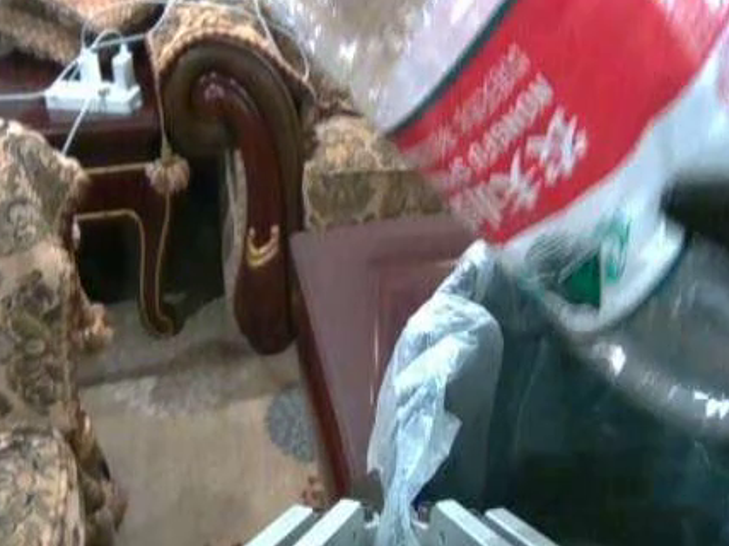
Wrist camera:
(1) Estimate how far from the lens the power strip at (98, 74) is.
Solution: Somewhere near 1315 millimetres.
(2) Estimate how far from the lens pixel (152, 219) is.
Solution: Somewhere near 1386 millimetres.
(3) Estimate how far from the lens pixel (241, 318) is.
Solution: Somewhere near 1484 millimetres.
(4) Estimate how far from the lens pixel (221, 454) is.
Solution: Somewhere near 1285 millimetres.
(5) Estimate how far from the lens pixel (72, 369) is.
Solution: Somewhere near 839 millimetres.
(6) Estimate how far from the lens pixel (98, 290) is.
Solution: Somewhere near 1520 millimetres.
